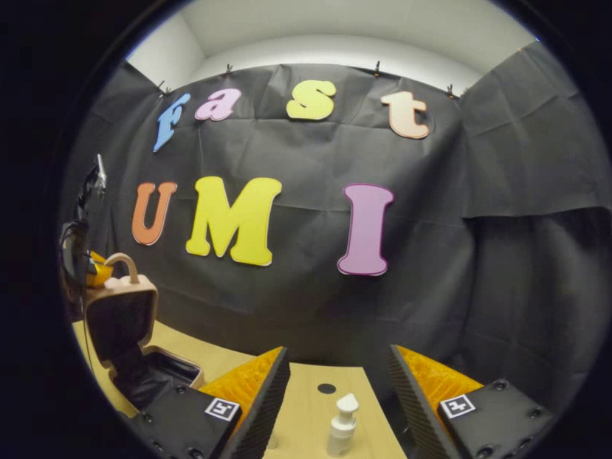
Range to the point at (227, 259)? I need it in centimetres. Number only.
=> 78
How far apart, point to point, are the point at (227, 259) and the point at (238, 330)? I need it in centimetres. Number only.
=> 28
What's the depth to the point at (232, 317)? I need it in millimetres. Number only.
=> 756
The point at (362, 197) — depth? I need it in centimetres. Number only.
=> 74
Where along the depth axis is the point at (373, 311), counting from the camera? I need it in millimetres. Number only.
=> 710
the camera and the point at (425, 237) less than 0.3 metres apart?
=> nope
